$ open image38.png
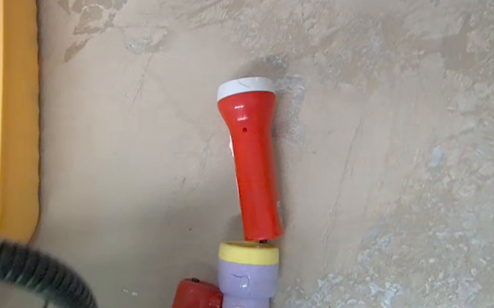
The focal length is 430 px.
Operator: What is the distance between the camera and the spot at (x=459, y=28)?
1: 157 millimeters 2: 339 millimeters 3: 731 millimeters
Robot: 2
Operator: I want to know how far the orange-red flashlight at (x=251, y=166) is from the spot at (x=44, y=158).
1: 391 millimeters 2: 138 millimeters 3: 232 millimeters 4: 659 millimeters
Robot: 3
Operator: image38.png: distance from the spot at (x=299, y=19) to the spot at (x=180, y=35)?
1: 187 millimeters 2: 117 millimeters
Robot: 2
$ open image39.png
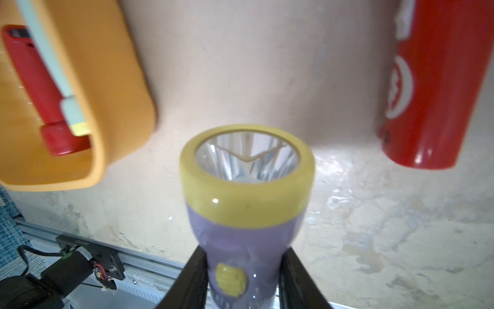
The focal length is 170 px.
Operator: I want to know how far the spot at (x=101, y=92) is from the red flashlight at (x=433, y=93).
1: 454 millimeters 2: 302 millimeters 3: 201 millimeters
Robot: 3
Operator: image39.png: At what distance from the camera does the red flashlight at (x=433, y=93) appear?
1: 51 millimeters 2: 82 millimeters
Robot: 2
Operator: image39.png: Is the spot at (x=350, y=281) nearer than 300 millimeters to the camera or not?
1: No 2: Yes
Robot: 2
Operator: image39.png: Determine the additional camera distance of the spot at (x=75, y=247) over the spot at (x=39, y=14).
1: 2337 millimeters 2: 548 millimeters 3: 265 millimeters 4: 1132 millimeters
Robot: 3
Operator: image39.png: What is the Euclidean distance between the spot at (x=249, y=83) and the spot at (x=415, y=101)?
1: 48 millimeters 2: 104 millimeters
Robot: 2
